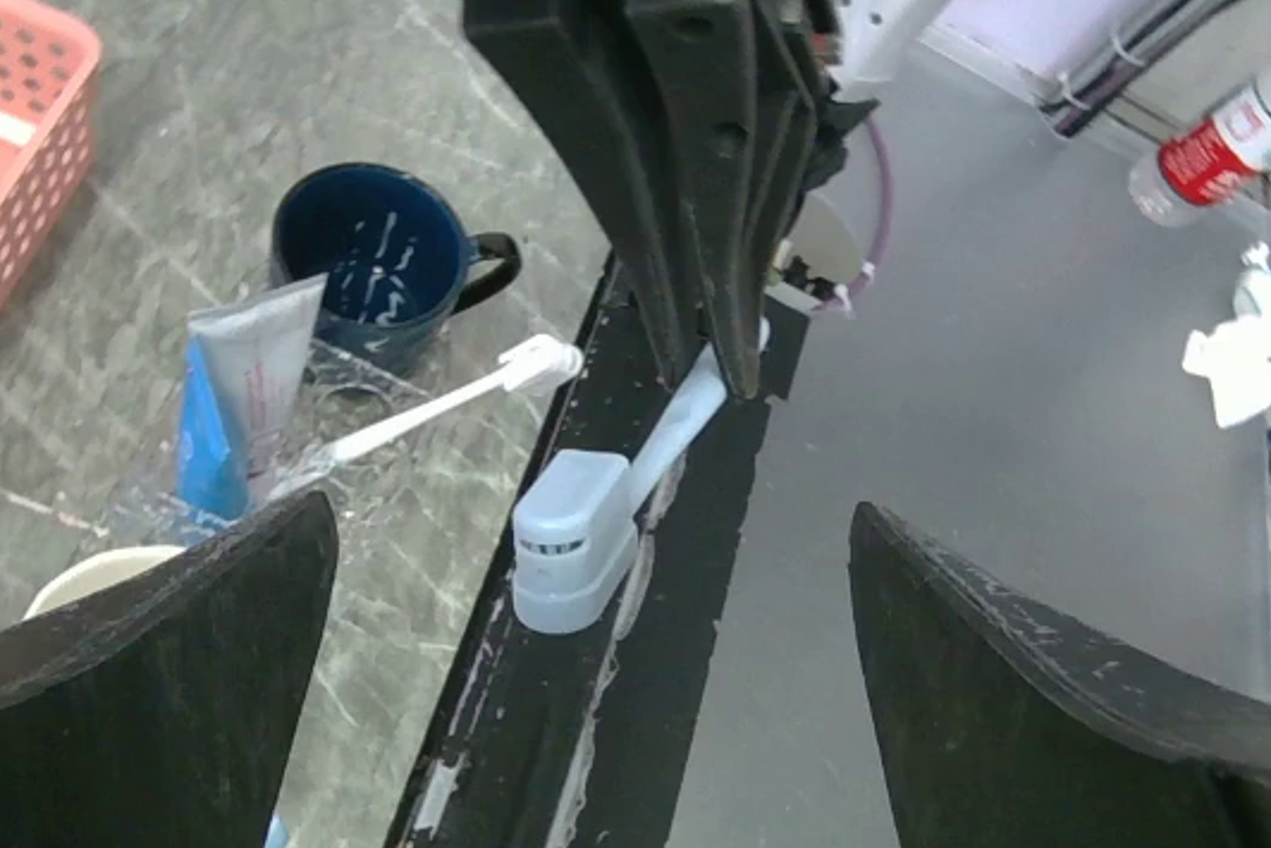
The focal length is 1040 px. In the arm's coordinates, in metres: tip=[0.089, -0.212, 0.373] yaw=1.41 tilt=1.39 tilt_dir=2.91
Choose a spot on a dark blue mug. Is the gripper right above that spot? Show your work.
Dark blue mug: pixel (371, 259)
Where the gripper would land: (557, 558)
Error right in the image ≈ -0.021 m
Error up in the image ≈ 0.264 m
Image right, in the arm's axes = (cos(yaw), sin(yaw)) = (cos(1.41), sin(1.41)) = (0.160, 0.987)
Image up, in the arm's axes = (-sin(yaw), cos(yaw)) = (-0.987, 0.160)
Move = error right * image right + error up * image up = -0.021 * (0.160, 0.987) + 0.264 * (-0.987, 0.160) = (-0.264, 0.022) m
Goal = tip + move = (0.089, -0.212) + (-0.264, 0.022) = (-0.175, -0.190) m
Length of the move = sqrt((-0.264)^2 + 0.022^2) = 0.265 m
Lined up (within 0.02 m)? 0.265 >= 0.02, so no
